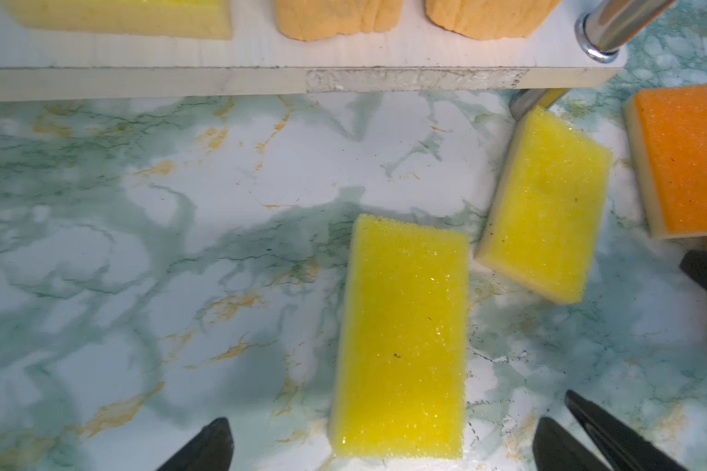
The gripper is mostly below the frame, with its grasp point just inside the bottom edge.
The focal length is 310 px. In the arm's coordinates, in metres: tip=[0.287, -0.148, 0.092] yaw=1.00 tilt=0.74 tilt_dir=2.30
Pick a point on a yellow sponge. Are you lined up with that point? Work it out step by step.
Yellow sponge: at (144, 17)
Where the gripper would land if lowered vertically: (346, 397)
Offset right in the picture ≈ -0.085 m
Offset up in the picture ≈ 0.133 m
Picture right, in the arm's axes = (cos(yaw), sin(yaw)) = (cos(1.00), sin(1.00)) = (0.540, 0.841)
Picture up, in the arm's axes = (-sin(yaw), cos(yaw)) = (-0.841, 0.540)
Move = offset right × picture right + offset up × picture up = -0.085 × (0.540, 0.841) + 0.133 × (-0.841, 0.540) = (-0.158, 0.000) m
New position = tip + move = (0.287, -0.148) + (-0.158, 0.000) = (0.129, -0.148) m
Distance to move = √((-0.158)² + 0.000²) = 0.158 m
Lined up (within 0.02 m)? 0.158 ≥ 0.02, so no
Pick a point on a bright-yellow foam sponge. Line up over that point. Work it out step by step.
Bright-yellow foam sponge: at (397, 411)
Where the gripper would land if lowered vertically: (346, 397)
Offset right in the picture ≈ 0.026 m
Offset up in the picture ≈ -0.007 m
Picture right, in the arm's axes = (cos(yaw), sin(yaw)) = (cos(1.00), sin(1.00)) = (0.540, 0.841)
Picture up, in the arm's axes = (-sin(yaw), cos(yaw)) = (-0.841, 0.540)
Move = offset right × picture right + offset up × picture up = 0.026 × (0.540, 0.841) + (-0.007) × (-0.841, 0.540) = (0.020, 0.018) m
New position = tip + move = (0.287, -0.148) + (0.020, 0.018) = (0.307, -0.130) m
Distance to move = √(0.020² + 0.018²) = 0.027 m
Lined up to begin with (within 0.02 m)? 0.027 ≥ 0.02, so no
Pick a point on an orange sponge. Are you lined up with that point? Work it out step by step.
Orange sponge: at (701, 198)
Where the gripper would land if lowered vertically: (346, 397)
Offset right in the picture ≈ 0.264 m
Offset up in the picture ≈ 0.121 m
Picture right, in the arm's axes = (cos(yaw), sin(yaw)) = (cos(1.00), sin(1.00)) = (0.540, 0.841)
Picture up, in the arm's axes = (-sin(yaw), cos(yaw)) = (-0.841, 0.540)
Move = offset right × picture right + offset up × picture up = 0.264 × (0.540, 0.841) + 0.121 × (-0.841, 0.540) = (0.041, 0.287) m
New position = tip + move = (0.287, -0.148) + (0.041, 0.287) = (0.328, 0.139) m
Distance to move = √(0.041² + 0.287²) = 0.290 m
Lined up (within 0.02 m)? 0.290 ≥ 0.02, so no
